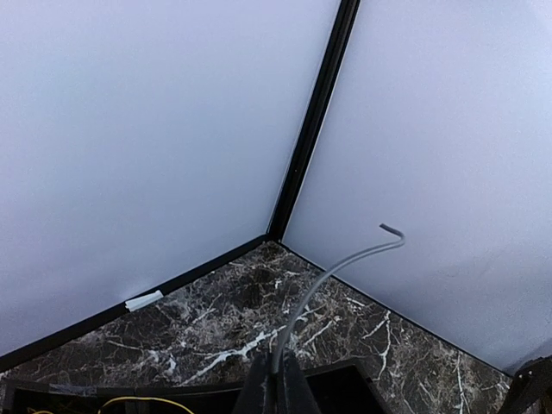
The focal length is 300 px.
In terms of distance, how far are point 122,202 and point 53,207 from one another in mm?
91

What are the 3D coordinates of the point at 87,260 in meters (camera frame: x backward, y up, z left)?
(-0.316, -0.065, 0.224)

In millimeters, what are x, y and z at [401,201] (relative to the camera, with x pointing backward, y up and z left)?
(-549, 13, -264)

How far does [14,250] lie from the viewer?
225mm

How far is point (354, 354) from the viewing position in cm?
40.7

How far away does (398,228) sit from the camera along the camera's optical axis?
0.564 meters

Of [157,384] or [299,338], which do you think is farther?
[299,338]

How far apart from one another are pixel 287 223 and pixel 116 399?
56.6 centimetres

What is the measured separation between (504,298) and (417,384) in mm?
277

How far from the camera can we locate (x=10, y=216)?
0.212 m

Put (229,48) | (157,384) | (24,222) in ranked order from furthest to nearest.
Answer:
(229,48)
(157,384)
(24,222)

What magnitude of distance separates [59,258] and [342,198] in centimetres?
53.2

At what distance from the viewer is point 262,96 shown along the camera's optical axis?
1.513 feet

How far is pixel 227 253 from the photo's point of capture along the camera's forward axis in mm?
590

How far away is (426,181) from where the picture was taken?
51.2 centimetres

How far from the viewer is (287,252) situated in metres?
0.624

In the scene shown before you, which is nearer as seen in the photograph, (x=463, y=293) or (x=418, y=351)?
(x=418, y=351)

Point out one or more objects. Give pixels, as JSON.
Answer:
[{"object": "thin grey cable", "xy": [336, 268]}]
